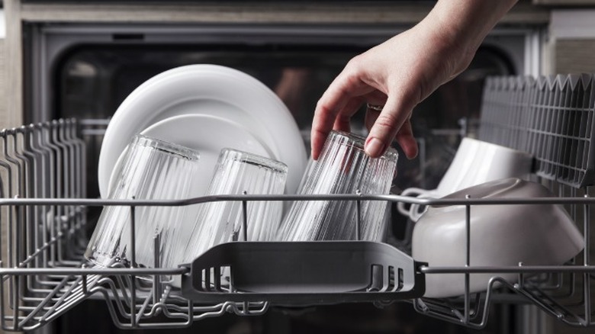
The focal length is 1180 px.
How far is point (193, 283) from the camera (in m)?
0.902
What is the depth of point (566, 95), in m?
1.158
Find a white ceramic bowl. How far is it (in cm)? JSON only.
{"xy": [493, 235], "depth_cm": 100.3}
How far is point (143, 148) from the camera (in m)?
1.014
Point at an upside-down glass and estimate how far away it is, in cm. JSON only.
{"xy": [150, 222], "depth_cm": 100.6}
